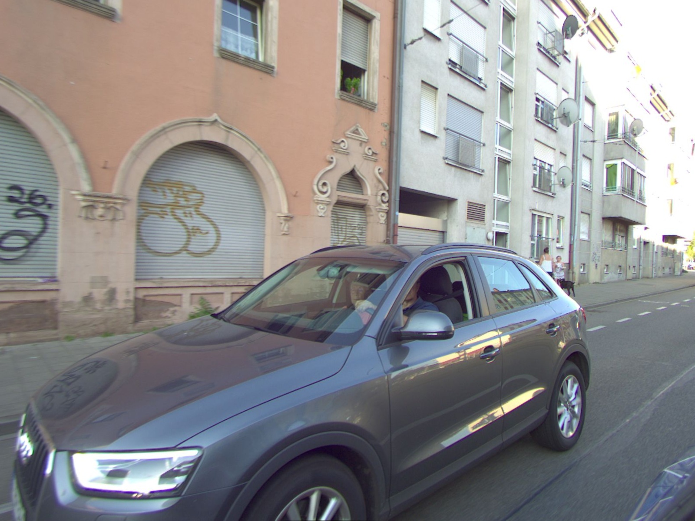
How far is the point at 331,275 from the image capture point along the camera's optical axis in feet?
9.53

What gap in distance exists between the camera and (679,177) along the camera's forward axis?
1333 inches

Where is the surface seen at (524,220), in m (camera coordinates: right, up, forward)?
(6.70, 1.48, 16.67)

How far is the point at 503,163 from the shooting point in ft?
56.5

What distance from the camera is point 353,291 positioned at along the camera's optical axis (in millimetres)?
3983

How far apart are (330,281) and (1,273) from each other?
5.85 metres

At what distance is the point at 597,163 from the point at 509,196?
8.78 meters

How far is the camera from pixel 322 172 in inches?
377

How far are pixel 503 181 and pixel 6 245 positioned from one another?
16.0 meters

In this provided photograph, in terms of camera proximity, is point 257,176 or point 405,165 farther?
point 405,165

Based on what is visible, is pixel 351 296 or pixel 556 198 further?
pixel 556 198

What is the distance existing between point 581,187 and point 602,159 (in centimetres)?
350

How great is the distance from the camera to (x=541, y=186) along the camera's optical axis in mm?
17905

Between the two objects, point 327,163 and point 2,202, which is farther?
point 327,163

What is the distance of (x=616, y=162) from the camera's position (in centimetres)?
2332

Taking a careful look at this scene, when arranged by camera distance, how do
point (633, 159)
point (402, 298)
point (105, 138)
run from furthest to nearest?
point (633, 159), point (105, 138), point (402, 298)

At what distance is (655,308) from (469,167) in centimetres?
657

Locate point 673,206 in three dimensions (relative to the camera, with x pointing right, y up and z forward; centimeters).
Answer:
(2521, 405, 3437)

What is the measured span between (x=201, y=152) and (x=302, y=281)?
5593 mm

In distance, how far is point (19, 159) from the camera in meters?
6.13

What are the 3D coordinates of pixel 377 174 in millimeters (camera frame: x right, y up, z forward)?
(734, 2056, 10683)

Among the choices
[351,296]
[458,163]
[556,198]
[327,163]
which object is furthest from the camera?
[556,198]

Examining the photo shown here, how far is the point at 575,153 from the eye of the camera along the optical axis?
20.2m
